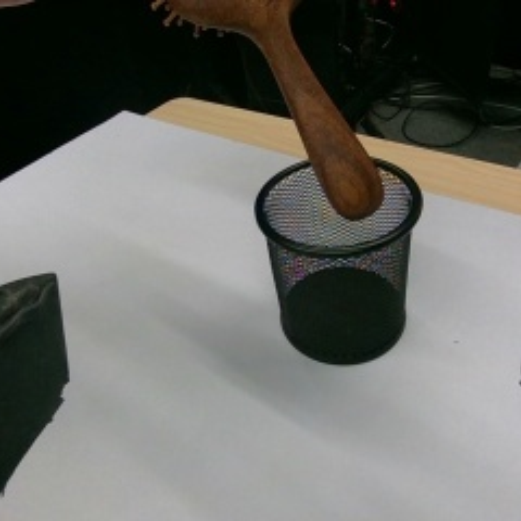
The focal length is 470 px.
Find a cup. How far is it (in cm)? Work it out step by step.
Location: (339, 257)
Opposite edges: (270, 261), (407, 261)
Apparent span = 407 - 270 = 137 px
Actual span ≈ 7.3 cm
Distance = focal length · actual span / apparent span = 470 · 7.3 / 137 = 25.0 cm
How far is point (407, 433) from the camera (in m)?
0.26
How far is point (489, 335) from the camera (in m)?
0.29
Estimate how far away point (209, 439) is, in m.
0.27
